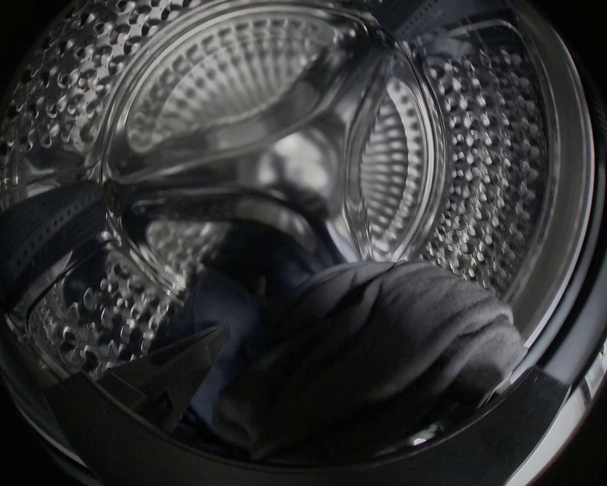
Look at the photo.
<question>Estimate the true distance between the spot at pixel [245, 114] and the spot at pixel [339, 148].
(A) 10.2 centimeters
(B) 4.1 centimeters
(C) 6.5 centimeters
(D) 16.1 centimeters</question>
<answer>(A)</answer>
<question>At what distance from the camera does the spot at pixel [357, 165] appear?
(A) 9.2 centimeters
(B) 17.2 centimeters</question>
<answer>(B)</answer>
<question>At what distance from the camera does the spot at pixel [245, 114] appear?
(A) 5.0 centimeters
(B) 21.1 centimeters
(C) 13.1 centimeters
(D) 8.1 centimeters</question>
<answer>(C)</answer>
